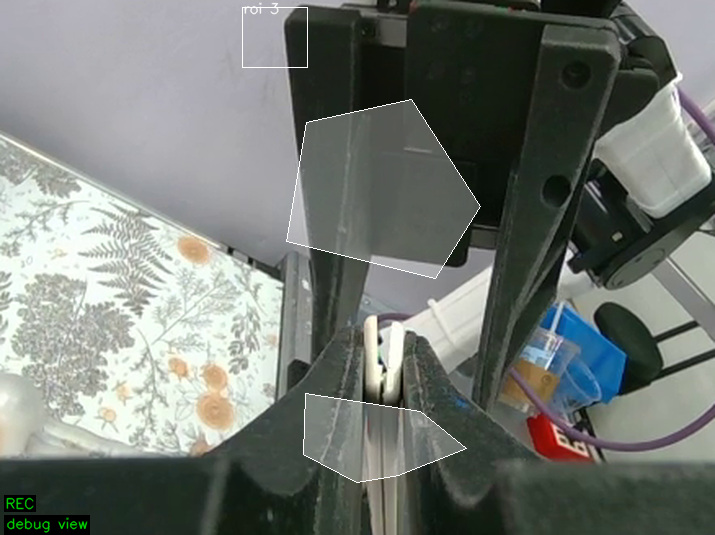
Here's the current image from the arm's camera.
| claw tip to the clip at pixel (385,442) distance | 2.4cm |
